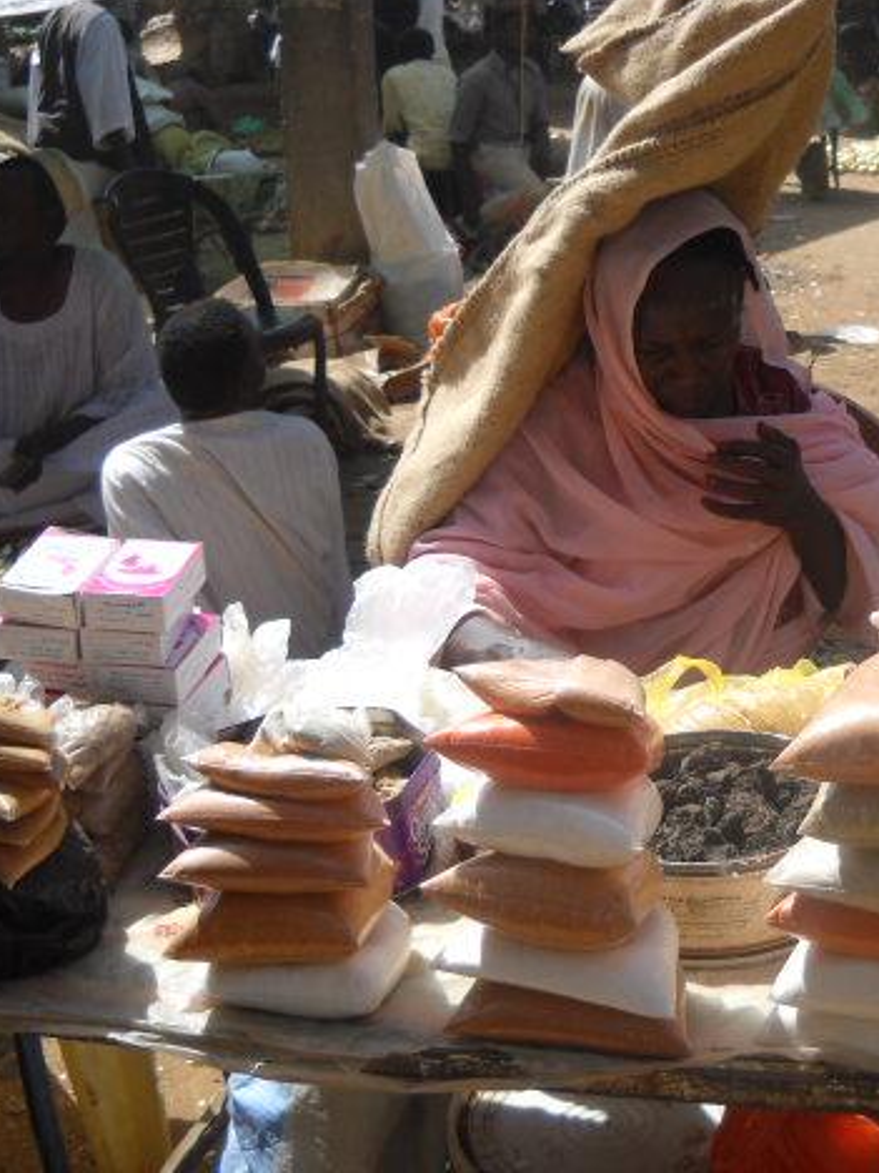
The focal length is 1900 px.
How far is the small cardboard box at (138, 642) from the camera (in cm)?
219.2
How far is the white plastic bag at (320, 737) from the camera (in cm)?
169.0
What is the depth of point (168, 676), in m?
2.224
